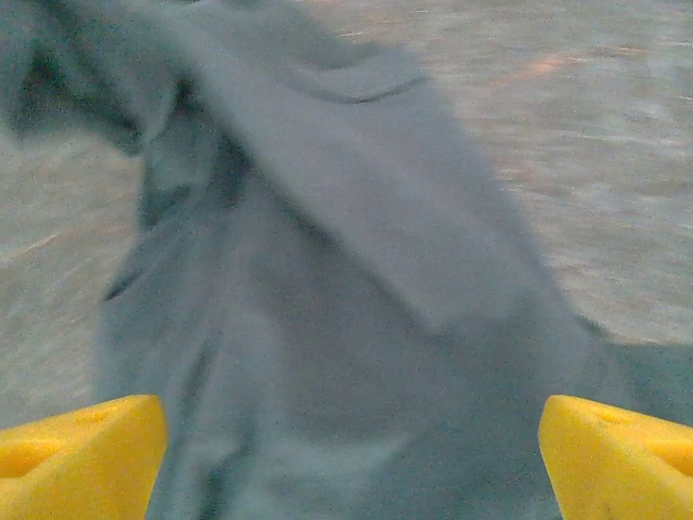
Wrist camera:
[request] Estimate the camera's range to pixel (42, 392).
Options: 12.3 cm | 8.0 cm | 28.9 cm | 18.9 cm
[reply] 28.9 cm
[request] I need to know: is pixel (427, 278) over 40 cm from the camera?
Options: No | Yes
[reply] No
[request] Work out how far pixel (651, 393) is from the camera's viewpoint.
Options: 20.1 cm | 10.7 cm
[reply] 20.1 cm
